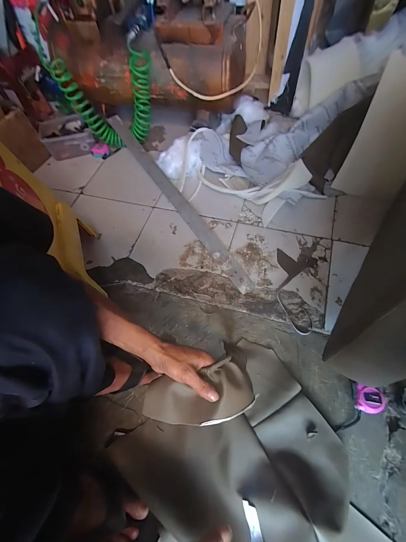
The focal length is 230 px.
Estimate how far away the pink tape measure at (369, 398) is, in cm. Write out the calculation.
Endpoints: (353, 399), (386, 399)
Real span ≈ 7.2 cm
Span in pixels = 386 − 353 = 33 px
Depth = focal length × real span ÷ span in pixels = 230 × 7.2 ÷ 33 = 50.2 cm
